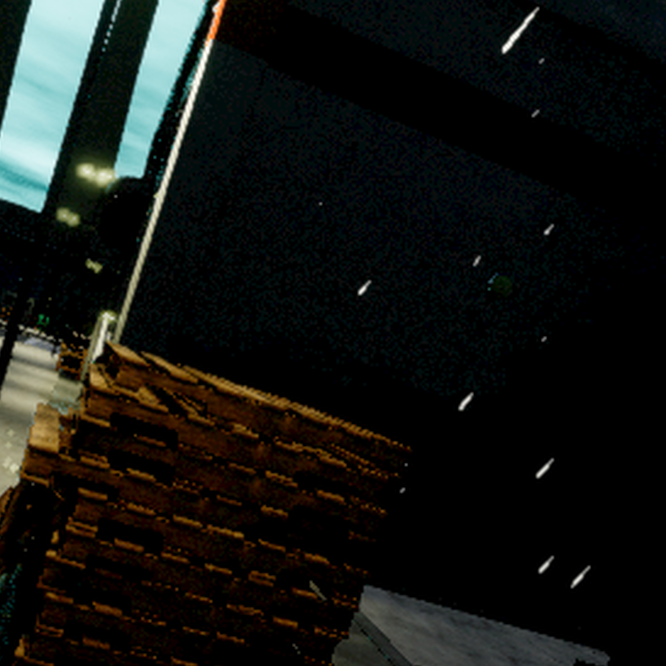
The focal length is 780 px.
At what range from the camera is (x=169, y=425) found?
4555 mm

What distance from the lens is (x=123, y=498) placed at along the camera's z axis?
14.7ft

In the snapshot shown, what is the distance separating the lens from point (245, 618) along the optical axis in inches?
186

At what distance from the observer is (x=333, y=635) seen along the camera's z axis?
4.87 metres

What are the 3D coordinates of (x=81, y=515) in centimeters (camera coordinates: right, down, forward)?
(-151, 110, 440)

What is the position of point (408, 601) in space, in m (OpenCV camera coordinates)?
(1.30, 4.78, 13.54)

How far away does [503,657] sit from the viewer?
1203cm

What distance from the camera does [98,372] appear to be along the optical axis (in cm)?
555

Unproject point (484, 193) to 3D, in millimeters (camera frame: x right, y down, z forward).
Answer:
(2469, -2250, 14436)

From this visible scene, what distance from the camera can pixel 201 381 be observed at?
5.12 metres

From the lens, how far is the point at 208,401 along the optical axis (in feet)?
15.2

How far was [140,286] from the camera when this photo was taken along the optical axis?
12.4 meters
